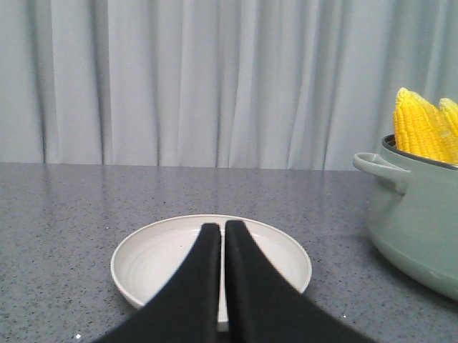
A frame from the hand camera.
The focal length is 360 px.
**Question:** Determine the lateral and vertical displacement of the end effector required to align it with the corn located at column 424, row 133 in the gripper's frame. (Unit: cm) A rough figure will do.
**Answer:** right: 23 cm, down: 5 cm

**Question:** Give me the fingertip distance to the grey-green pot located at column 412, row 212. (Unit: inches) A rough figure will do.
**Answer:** 11 in

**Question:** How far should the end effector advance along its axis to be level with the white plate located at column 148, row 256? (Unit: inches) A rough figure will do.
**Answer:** 9 in

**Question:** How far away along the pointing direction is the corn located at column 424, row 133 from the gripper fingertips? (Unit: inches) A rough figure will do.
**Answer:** 11 in

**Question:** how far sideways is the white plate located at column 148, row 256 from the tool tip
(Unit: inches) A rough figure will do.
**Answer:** left: 3 in

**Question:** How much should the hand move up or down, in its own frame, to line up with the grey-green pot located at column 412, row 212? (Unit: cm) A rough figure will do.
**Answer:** down: 10 cm

